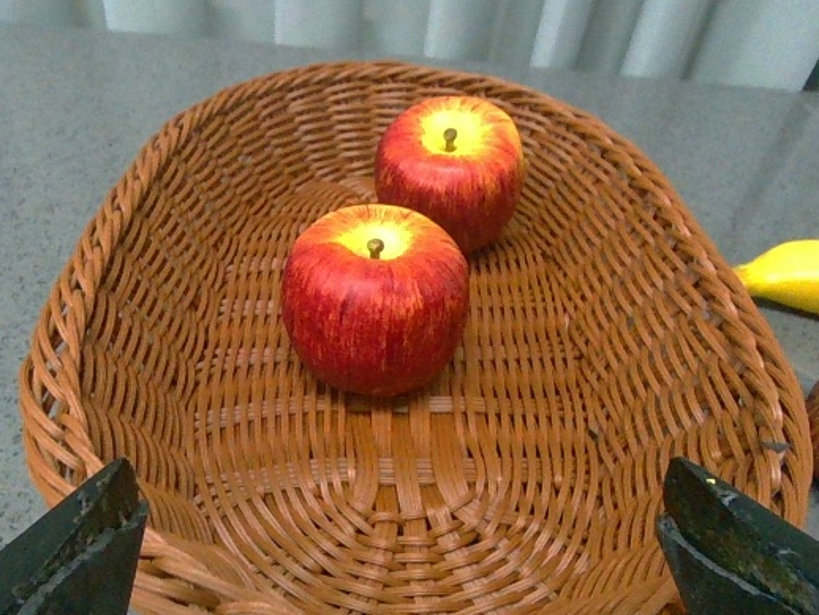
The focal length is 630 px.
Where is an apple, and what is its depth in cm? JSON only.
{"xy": [373, 282], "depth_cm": 21.3}
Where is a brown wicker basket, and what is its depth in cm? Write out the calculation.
Location: (448, 546)
Edge pixels: (21, 383), (796, 383)
Size in pixels = 796 - 21 = 775 px
Real size ≈ 23.1 cm
Distance = focal length × real size / size in pixels = 630 × 23.1 / 775 = 18.8 cm
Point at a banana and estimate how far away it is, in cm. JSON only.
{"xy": [796, 274], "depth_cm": 30.4}
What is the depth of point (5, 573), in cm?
7.2
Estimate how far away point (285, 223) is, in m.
0.336
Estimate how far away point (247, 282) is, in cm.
30.3
